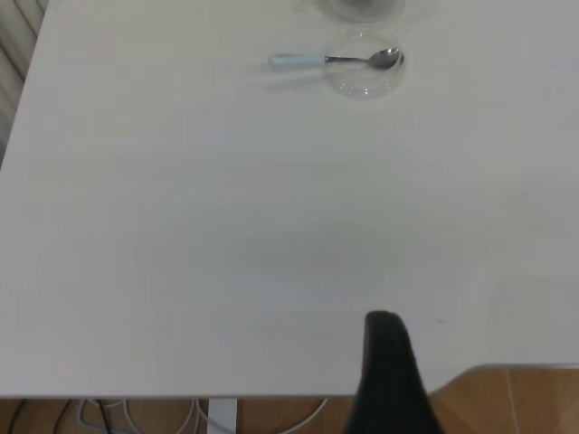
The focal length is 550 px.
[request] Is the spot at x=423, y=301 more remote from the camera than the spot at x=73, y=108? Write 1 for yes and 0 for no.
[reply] 0
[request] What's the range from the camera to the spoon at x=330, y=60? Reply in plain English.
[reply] It's roughly 0.591 meters from the lens.
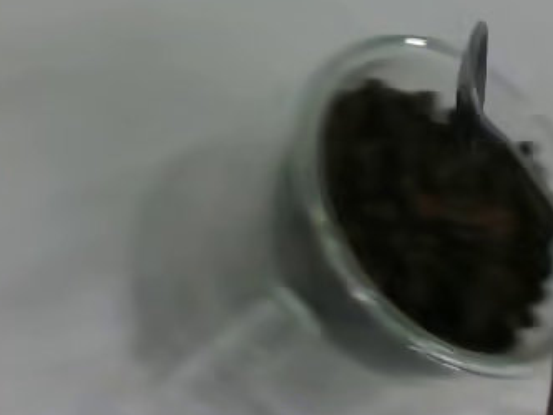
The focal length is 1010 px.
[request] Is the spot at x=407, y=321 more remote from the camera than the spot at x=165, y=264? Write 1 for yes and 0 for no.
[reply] 0
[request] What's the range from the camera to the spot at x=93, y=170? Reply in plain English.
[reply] It's roughly 0.294 meters from the lens.
